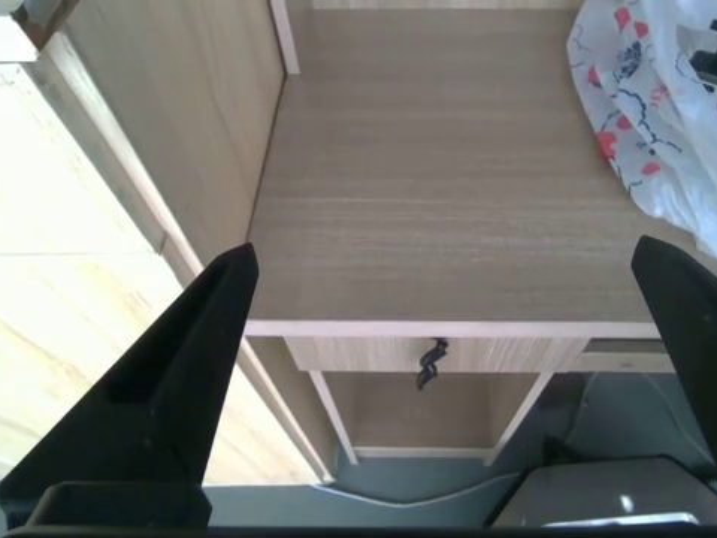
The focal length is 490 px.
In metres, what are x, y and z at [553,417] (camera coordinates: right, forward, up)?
(0.424, 1.030, -0.323)

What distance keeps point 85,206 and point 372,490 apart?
881 millimetres

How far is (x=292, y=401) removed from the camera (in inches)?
24.54

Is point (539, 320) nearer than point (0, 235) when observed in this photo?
No

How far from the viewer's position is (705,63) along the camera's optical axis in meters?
0.401

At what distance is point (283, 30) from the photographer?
54.1cm

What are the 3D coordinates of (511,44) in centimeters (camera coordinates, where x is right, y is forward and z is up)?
(19.3, 60.5, 28.0)

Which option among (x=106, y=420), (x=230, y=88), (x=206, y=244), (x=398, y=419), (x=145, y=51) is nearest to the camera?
(x=106, y=420)

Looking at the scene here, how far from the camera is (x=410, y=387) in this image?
0.977m

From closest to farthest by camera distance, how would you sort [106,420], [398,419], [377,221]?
[106,420], [377,221], [398,419]

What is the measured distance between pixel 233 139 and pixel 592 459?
0.951 metres

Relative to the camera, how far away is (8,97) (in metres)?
0.216

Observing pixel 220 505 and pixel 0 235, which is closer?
pixel 0 235

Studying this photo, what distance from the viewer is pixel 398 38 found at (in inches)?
24.52

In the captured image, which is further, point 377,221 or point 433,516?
point 433,516

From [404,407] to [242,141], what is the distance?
670 mm

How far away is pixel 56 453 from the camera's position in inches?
2.95

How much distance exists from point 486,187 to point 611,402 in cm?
80.3

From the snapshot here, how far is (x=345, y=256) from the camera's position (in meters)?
0.436

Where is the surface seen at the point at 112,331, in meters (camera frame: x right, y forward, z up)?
(-0.190, 0.399, -0.049)

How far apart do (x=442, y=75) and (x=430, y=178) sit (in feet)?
0.554

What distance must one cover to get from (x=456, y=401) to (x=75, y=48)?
876mm

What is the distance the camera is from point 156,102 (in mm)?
289
